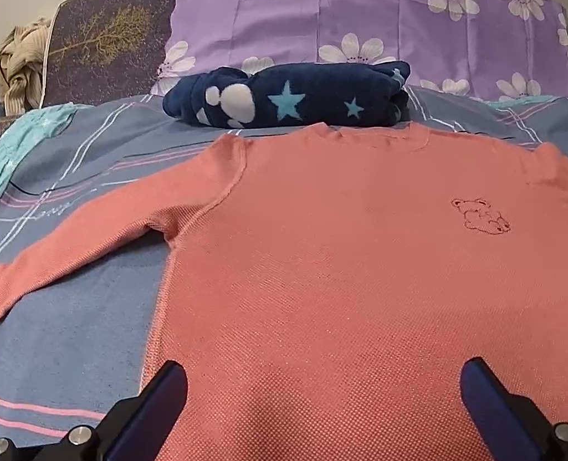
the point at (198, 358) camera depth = 152 millimetres
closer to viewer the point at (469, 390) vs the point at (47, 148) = The point at (469, 390)
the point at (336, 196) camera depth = 265 millimetres
